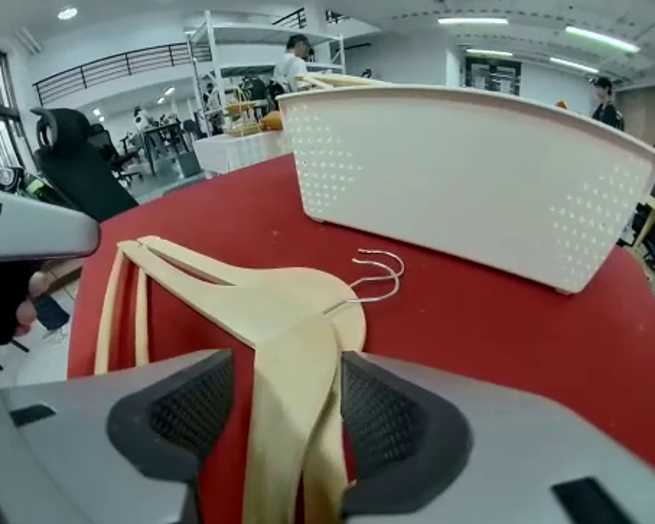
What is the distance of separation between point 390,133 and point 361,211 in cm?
8.0

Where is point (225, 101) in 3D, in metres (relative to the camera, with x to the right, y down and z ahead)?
(-0.940, -1.576, 1.656)

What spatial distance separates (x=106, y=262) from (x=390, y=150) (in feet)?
1.17

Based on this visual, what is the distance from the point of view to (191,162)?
7.348 ft

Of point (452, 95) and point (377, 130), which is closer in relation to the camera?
point (452, 95)

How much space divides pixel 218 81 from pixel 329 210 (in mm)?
2310

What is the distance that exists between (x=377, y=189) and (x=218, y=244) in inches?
7.16

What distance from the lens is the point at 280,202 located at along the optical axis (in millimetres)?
312

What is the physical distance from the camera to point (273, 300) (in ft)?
0.42

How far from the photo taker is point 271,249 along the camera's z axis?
222 mm

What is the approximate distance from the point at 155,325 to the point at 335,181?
0.21 m

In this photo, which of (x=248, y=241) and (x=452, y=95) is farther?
(x=248, y=241)

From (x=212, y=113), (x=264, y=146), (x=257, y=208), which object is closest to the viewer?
(x=257, y=208)

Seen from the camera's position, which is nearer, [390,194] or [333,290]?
[333,290]

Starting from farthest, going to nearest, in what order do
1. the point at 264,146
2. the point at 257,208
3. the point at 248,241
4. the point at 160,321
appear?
the point at 264,146, the point at 257,208, the point at 248,241, the point at 160,321

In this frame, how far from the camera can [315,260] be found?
8.12 inches

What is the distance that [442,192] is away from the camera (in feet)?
0.55

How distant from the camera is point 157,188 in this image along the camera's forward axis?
215.0 centimetres

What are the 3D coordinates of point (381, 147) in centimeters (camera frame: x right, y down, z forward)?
(4.7, -9.2, 16.8)

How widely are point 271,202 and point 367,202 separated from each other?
0.17m

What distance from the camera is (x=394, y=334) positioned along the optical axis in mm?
146

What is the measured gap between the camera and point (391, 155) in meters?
0.17

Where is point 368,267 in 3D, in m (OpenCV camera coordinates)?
(0.037, 0.005, 0.198)
